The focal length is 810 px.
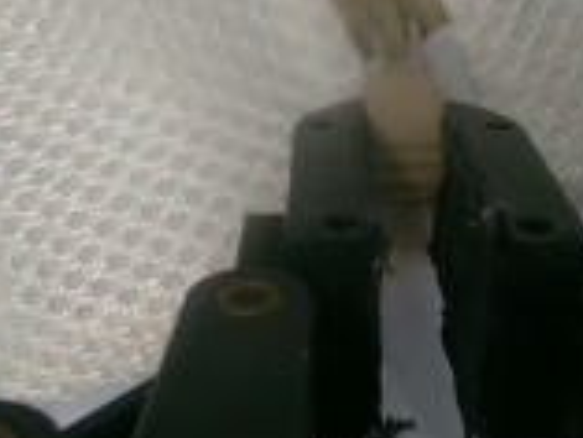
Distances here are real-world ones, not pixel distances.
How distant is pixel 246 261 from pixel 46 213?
41mm

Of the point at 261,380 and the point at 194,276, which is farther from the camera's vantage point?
the point at 194,276

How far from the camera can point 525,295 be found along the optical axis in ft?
0.242

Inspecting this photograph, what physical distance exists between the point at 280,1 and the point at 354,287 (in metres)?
0.050

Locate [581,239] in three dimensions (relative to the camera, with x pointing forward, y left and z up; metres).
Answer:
(0.072, -0.026, -0.002)

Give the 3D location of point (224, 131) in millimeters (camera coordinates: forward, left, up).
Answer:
(106, 9, 12)

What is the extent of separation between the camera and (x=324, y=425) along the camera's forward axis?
7.9 cm

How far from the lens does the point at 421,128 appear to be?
0.096 meters

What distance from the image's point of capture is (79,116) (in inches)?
4.32

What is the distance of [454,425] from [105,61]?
6.9 centimetres

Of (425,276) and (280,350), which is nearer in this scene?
(280,350)

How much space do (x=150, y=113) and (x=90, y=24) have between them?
0.018m

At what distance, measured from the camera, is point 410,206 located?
0.100 m

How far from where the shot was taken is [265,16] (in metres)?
0.108

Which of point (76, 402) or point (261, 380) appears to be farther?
point (76, 402)

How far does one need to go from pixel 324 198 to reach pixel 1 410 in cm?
3.5

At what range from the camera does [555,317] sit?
7.4cm

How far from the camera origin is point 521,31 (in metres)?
0.124

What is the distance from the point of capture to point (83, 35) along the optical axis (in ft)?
0.373

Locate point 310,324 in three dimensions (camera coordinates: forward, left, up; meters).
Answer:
(0.068, -0.002, -0.009)

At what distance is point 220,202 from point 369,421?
0.125 ft
